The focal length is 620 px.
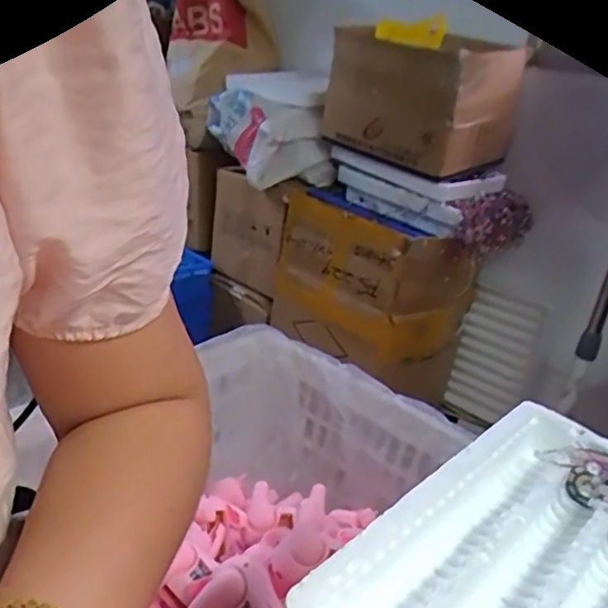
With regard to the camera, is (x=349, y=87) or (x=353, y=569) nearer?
(x=353, y=569)

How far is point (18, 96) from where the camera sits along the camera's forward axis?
18.8 cm

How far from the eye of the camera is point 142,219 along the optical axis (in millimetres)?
221

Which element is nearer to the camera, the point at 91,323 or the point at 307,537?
the point at 91,323

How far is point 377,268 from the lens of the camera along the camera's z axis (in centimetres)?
137.6

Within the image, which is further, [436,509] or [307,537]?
[307,537]

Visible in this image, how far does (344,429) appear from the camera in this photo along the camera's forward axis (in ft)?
3.696

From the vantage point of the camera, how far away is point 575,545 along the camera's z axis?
0.304 meters

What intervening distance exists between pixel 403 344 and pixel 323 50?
710mm

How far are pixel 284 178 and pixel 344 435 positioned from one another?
727 millimetres

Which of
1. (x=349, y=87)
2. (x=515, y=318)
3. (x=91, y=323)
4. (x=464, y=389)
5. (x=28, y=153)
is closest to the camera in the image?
(x=28, y=153)

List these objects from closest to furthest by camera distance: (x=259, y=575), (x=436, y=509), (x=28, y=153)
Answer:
(x=28, y=153), (x=436, y=509), (x=259, y=575)

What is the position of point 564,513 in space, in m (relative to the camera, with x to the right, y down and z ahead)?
(0.153, 0.123, 0.363)

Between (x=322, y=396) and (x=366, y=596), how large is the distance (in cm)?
87.6

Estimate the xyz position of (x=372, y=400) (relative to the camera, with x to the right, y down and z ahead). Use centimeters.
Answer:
(11.9, 16.9, 108.3)

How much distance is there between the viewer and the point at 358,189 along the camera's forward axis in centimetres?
149.2

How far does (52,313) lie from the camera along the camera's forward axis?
0.767 ft

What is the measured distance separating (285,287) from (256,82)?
56.1 cm

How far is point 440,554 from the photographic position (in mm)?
313

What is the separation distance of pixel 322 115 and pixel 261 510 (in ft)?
3.219

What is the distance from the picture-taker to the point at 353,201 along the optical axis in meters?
1.507

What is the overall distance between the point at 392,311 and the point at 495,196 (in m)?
0.385

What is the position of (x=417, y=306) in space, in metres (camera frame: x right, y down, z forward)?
(0.249, 0.006, 1.355)
